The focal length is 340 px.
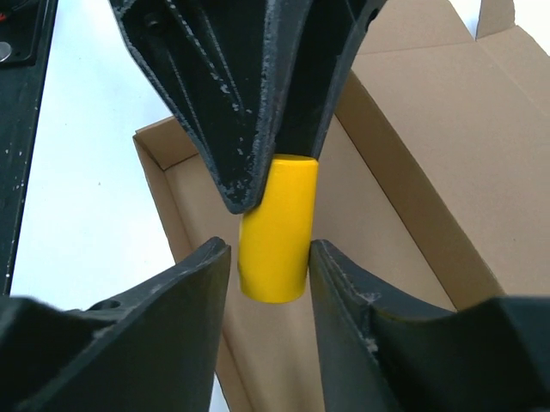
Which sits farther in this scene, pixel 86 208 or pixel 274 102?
pixel 86 208

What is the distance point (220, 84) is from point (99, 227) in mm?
245

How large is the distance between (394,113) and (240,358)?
228mm

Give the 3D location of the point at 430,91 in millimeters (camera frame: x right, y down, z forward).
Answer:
(136, -99, 290)

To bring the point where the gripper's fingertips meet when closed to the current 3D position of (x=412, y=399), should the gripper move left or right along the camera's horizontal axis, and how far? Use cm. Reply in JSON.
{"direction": "right", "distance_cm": 2.2}

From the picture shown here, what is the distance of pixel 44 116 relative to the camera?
347mm

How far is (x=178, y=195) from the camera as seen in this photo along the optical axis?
0.31 meters

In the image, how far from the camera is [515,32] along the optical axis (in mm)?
365

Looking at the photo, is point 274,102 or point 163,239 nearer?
point 274,102

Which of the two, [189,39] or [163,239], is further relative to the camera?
[163,239]

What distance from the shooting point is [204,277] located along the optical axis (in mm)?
98

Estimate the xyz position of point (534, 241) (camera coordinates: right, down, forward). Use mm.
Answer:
(186, 26, 239)

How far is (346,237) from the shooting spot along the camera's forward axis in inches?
11.50

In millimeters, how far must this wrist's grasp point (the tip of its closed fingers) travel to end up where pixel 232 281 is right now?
144

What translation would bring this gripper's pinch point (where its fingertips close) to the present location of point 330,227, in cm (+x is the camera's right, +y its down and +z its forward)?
(5.2, 0.0, 14.7)

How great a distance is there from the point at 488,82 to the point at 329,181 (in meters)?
0.19

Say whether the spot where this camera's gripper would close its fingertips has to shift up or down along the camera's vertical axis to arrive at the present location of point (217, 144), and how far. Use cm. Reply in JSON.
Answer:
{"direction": "up", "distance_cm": 4.0}

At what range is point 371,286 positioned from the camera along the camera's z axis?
9.0cm

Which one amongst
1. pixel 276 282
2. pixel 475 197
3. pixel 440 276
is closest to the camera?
pixel 276 282

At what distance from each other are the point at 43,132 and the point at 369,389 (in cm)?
39.0

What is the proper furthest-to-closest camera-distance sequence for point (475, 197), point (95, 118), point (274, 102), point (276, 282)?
point (95, 118)
point (475, 197)
point (276, 282)
point (274, 102)

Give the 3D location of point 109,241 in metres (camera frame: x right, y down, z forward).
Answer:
(-0.146, 0.032, 0.297)

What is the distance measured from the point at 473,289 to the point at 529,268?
0.04 m

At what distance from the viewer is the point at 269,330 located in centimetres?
26.9

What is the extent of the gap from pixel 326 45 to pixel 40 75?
373mm

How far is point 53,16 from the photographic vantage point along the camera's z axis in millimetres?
399

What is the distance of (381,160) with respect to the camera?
0.29m
